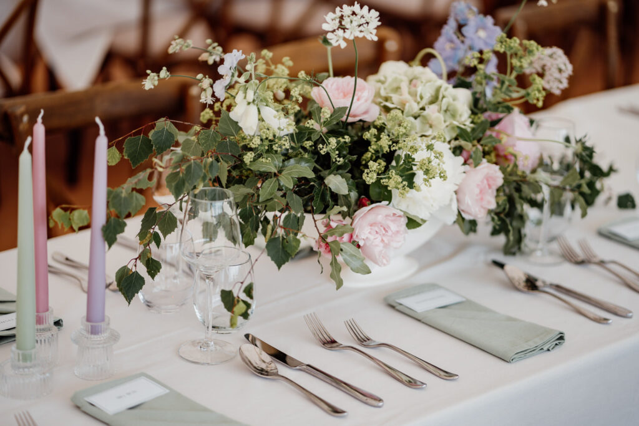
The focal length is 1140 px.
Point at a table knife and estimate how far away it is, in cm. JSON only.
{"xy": [577, 294], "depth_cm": 150.3}
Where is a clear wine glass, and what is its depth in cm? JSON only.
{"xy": [210, 264], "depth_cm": 126.4}
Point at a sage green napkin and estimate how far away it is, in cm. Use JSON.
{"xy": [483, 326], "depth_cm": 140.3}
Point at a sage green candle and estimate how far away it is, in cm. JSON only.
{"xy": [25, 257], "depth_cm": 117.1}
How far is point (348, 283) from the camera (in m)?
1.529
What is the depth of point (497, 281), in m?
1.568
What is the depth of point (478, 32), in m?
1.598
